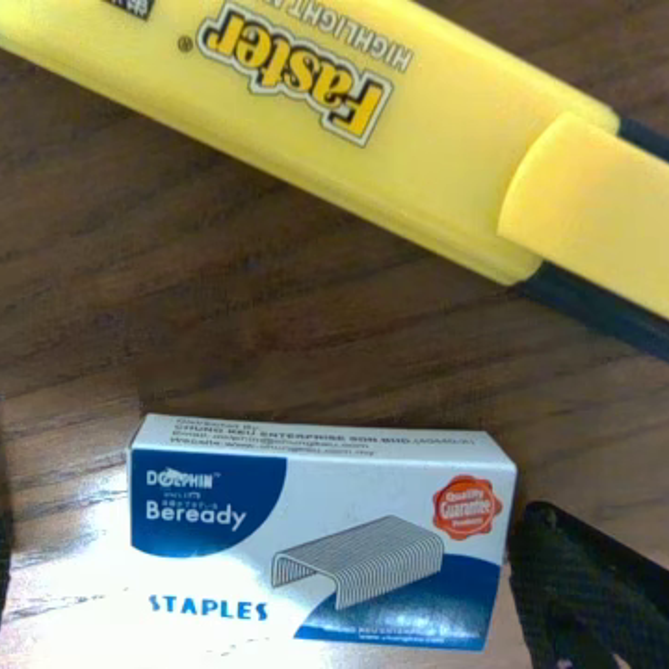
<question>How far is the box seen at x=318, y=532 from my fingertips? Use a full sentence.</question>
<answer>The distance from the fingertips to the box seen at x=318, y=532 is 1.8 cm.</answer>
